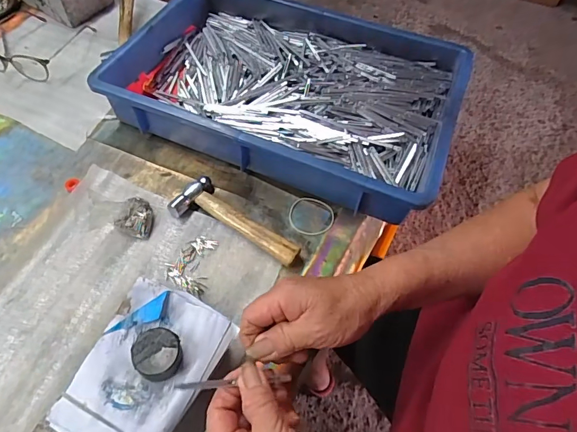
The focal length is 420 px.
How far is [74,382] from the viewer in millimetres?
343

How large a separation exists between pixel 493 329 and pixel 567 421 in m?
0.067

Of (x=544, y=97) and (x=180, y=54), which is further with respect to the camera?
(x=544, y=97)

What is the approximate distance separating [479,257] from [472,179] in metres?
0.903

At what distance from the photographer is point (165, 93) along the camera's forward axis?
565 mm

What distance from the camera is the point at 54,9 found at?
2.066 ft

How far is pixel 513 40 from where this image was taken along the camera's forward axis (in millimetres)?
1403

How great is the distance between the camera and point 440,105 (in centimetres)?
53.6

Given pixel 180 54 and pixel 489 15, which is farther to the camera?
pixel 489 15

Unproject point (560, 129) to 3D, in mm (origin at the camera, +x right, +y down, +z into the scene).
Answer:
(788, -255, 1239)

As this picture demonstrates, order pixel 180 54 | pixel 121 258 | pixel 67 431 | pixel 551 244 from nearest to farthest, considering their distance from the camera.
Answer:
1. pixel 551 244
2. pixel 67 431
3. pixel 121 258
4. pixel 180 54

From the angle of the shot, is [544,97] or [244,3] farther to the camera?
[544,97]

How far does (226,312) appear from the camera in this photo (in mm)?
433

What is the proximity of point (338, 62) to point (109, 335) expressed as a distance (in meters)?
0.442

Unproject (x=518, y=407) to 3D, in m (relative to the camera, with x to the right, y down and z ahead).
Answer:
(0.123, 0.102, 0.241)

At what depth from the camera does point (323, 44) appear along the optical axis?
0.595 meters

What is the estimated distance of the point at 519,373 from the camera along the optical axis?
24.8cm

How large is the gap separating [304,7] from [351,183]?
313 millimetres

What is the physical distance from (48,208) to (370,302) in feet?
1.254

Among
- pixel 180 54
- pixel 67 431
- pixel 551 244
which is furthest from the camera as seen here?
pixel 180 54

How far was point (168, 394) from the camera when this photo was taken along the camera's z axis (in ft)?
1.141

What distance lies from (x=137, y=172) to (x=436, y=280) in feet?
1.207

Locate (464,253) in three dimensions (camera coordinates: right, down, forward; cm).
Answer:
(13.9, 2.9, 34.4)
